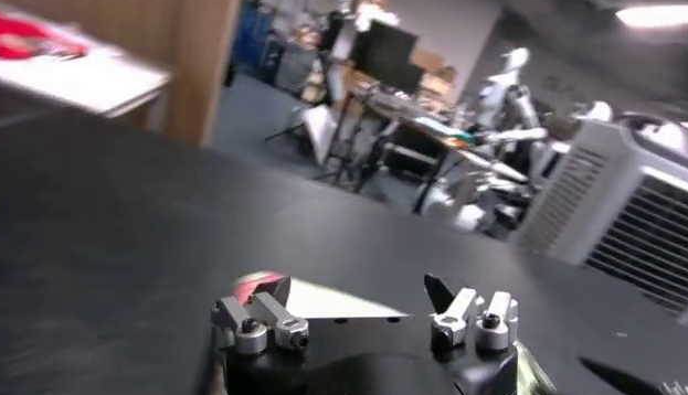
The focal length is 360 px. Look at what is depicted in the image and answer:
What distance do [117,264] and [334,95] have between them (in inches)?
145.79

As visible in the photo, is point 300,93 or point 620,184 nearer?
point 620,184

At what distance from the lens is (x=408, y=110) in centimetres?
271.8

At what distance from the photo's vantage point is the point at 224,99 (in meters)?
4.180

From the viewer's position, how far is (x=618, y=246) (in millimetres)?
1254

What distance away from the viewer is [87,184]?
387 mm

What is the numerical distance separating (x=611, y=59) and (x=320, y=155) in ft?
22.307

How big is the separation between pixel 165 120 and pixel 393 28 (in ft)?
4.936

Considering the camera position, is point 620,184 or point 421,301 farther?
point 620,184

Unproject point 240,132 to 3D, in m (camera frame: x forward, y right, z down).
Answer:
(3.334, -0.953, -0.593)

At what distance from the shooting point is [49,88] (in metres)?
0.580

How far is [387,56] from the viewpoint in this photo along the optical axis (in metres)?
2.168

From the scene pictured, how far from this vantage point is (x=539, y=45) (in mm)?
7065

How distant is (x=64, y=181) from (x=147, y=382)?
259 mm

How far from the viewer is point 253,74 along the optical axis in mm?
6391

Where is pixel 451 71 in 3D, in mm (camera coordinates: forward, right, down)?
(6811, 2020, -2380)

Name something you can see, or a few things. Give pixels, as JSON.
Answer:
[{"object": "shirt", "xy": [324, 302]}]

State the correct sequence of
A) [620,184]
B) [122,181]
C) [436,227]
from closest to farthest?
1. [122,181]
2. [436,227]
3. [620,184]
